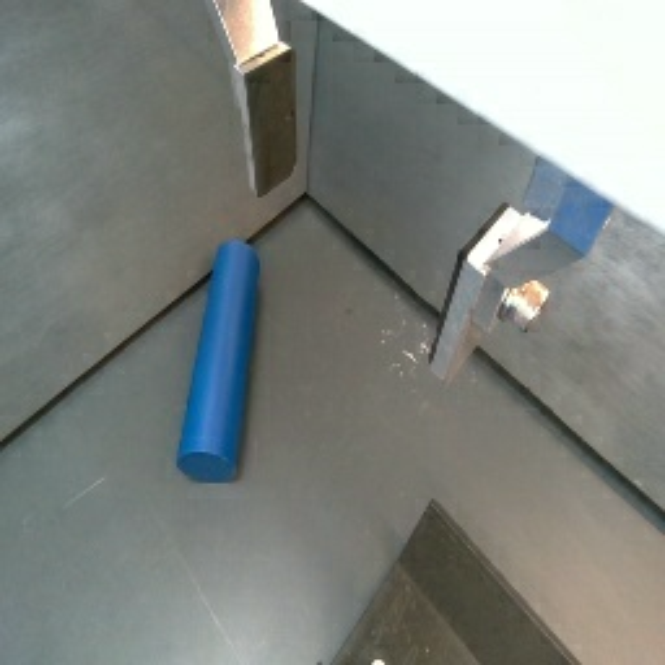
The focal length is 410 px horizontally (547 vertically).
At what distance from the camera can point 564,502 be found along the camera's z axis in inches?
11.35

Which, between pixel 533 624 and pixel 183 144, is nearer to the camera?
pixel 533 624

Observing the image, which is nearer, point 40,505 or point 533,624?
point 533,624

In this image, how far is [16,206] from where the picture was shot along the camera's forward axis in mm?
300

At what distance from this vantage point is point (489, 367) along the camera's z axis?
1.118 ft

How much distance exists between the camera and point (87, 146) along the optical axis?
321mm

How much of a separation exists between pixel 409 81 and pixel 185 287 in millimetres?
249

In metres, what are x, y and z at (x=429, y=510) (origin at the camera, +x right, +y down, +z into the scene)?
(0.065, 0.081, 0.251)

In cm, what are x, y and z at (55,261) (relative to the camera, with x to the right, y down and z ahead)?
(-20.9, -4.3, 31.4)

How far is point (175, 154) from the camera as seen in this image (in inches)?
14.03

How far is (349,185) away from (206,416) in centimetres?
22.6

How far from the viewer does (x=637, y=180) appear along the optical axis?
0.202 feet

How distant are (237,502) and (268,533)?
0.03 metres

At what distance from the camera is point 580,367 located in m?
0.30

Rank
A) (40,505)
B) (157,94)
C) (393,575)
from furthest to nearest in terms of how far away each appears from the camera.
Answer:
(157,94)
(40,505)
(393,575)

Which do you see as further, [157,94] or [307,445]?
[157,94]

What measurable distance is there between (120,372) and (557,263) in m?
0.33

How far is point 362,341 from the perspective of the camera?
0.35 meters

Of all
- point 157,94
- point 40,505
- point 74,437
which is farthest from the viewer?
point 157,94

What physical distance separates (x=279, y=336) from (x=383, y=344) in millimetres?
90

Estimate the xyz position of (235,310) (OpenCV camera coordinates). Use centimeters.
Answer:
(-7.0, -1.5, 32.0)

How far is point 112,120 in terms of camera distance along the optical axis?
12.97 inches

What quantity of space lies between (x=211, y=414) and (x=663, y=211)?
0.26 meters
